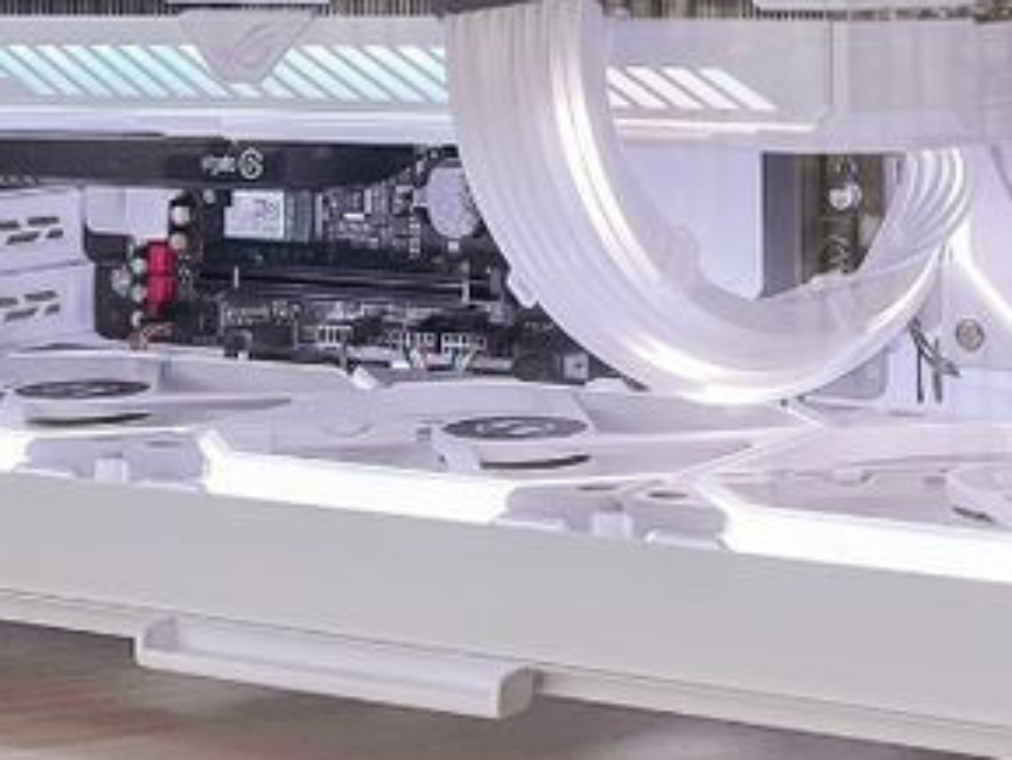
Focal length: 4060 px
Query: Quick one: depth of the white braided cable located at (632, 236)?
Result: 83.3 centimeters.
